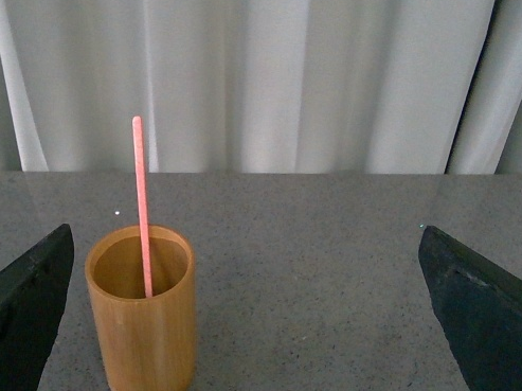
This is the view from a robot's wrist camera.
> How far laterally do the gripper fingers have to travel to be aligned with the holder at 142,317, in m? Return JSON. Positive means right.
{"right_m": -0.050}
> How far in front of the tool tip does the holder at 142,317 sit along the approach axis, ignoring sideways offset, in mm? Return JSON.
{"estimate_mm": 113}
